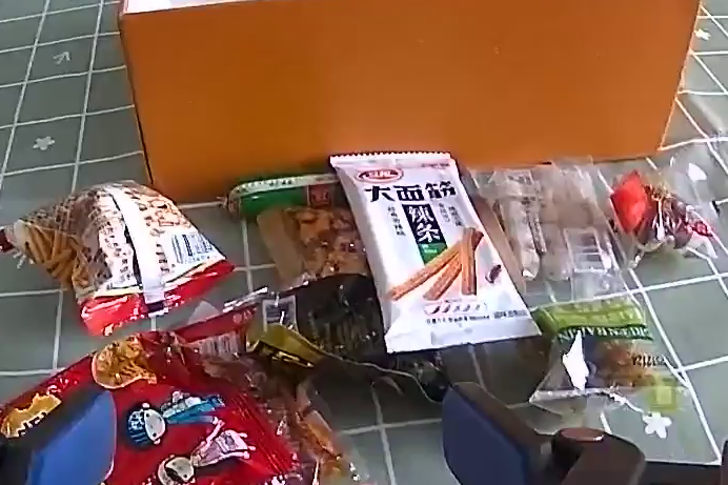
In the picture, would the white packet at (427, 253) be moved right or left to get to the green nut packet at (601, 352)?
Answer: right
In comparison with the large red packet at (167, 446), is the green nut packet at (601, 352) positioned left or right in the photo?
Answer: right
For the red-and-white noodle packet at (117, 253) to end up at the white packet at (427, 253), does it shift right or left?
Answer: right
